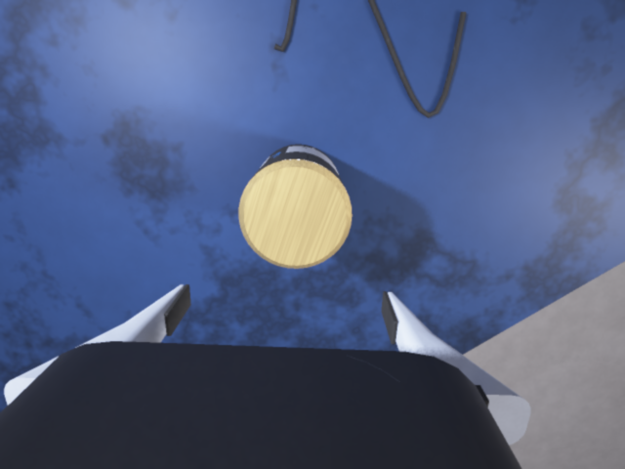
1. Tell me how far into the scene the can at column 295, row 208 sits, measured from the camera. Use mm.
238 mm, roughly.
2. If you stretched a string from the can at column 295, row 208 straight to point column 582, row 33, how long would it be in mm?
Around 284 mm, point to point.
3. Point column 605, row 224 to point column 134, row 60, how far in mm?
It's about 454 mm.
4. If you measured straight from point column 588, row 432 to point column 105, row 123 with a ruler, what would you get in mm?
roughly 2188 mm
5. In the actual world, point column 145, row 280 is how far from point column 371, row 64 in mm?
About 293 mm.
